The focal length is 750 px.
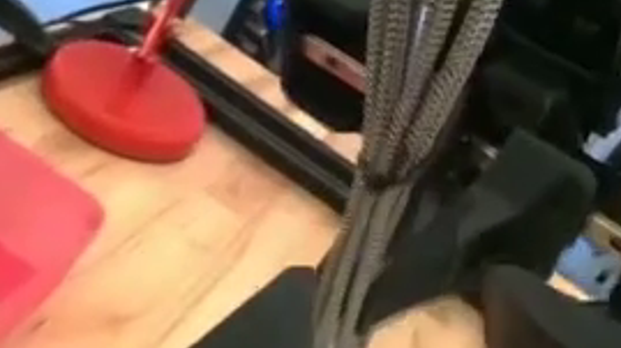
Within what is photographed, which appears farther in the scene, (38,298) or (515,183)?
(38,298)

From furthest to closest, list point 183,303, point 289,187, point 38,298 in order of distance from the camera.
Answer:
point 289,187 > point 183,303 > point 38,298

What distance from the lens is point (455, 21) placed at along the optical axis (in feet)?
0.49

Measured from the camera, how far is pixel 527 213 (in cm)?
22.5

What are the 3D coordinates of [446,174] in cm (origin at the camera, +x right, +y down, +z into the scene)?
(4.6, 0.0, 25.1)

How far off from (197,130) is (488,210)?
0.49 meters

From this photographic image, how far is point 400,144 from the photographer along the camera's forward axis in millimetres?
170

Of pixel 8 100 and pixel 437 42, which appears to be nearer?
pixel 437 42

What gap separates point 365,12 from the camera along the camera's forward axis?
0.867 ft

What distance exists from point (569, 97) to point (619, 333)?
0.546ft

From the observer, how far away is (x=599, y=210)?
23.6 centimetres

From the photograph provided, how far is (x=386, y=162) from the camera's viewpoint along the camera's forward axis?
0.17 m

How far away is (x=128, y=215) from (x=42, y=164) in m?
0.12

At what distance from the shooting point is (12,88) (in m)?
0.63

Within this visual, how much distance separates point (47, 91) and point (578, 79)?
0.51 metres

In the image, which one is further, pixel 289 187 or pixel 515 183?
pixel 289 187

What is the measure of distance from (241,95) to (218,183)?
0.489ft

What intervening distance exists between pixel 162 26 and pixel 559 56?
1.574ft

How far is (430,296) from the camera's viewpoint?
22.9 cm

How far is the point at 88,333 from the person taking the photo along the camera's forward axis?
1.555 ft

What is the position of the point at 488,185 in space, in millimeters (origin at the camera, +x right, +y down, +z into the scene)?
(55, 4, 229)

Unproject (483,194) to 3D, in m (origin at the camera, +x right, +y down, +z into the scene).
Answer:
(0.053, 0.006, 0.228)

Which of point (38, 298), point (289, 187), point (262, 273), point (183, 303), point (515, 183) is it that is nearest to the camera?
point (515, 183)
